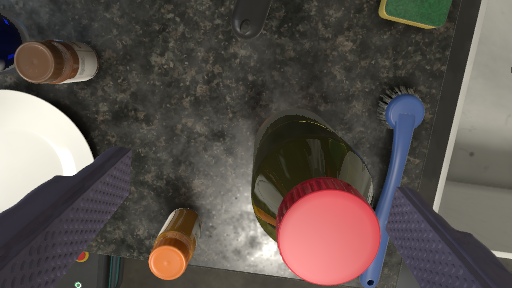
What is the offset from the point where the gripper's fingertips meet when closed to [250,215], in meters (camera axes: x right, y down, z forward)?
(-0.009, 0.065, 0.310)

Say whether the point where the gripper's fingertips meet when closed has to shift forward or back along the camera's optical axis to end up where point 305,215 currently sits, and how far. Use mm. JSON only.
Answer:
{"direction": "forward", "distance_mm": 33}

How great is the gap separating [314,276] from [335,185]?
0.06 metres

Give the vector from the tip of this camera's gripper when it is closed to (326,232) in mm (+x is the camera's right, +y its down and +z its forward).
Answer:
(38, 28, 35)

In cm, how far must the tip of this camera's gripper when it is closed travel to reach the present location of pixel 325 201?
4.9

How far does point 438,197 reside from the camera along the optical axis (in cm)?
55.2

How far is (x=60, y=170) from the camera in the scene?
1.644 ft

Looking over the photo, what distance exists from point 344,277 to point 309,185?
0.189 feet

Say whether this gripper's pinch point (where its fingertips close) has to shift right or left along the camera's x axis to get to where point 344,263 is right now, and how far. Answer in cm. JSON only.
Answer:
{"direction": "right", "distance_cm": 4.9}

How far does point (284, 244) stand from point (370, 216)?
0.05m

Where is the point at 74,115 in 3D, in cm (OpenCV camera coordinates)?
(-21.3, -3.3, 49.4)

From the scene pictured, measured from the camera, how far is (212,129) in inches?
19.53

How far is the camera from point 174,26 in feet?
1.55

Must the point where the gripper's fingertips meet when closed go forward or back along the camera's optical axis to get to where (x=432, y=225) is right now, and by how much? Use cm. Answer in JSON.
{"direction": "back", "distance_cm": 4.3}

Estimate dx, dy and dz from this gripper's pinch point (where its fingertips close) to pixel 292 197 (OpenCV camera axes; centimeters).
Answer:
(1.9, 0.9, 4.2)

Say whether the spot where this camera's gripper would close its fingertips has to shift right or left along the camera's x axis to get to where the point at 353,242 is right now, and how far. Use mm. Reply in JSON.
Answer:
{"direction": "right", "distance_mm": 54}

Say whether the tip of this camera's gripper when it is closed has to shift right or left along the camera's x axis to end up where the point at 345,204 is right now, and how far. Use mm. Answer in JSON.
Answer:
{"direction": "right", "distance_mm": 48}

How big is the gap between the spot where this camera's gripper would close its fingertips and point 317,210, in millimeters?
48

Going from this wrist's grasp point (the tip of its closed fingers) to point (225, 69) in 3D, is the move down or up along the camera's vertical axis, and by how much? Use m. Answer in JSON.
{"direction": "up", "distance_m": 0.108}

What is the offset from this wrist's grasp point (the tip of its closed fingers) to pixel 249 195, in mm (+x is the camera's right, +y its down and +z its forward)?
(-11, 40, 305)
